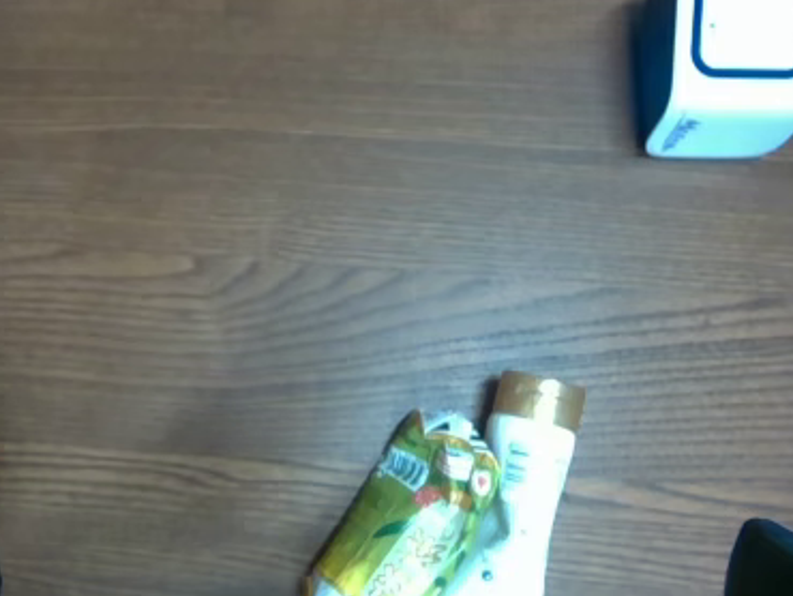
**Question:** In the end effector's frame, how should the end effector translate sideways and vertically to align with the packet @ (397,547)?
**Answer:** Right: 24 mm; down: 197 mm.

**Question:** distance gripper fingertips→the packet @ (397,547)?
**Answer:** ~283 mm.

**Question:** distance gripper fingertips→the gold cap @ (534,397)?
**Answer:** ~299 mm.

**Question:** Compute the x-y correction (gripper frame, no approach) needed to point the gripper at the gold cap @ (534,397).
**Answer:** Right: 99 mm; down: 135 mm.

